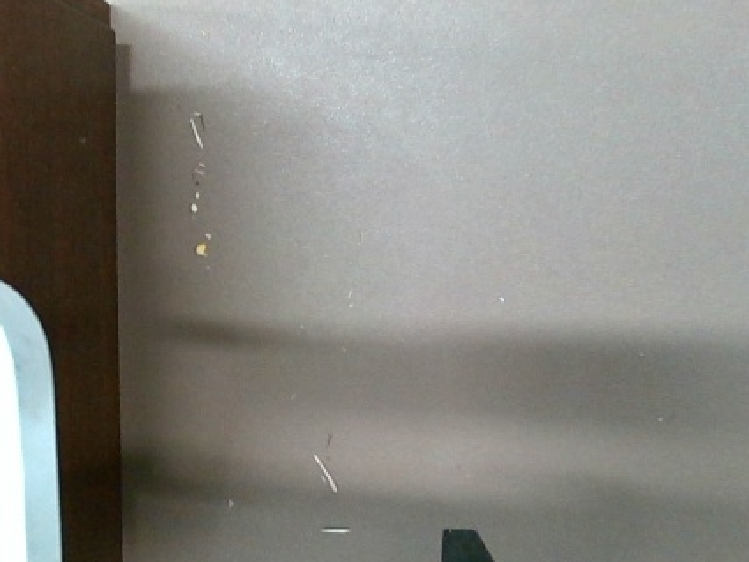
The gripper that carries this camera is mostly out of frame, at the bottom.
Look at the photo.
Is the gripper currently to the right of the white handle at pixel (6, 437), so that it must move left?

yes

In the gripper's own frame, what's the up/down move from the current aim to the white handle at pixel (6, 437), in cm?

Offset is 3.9 cm up.

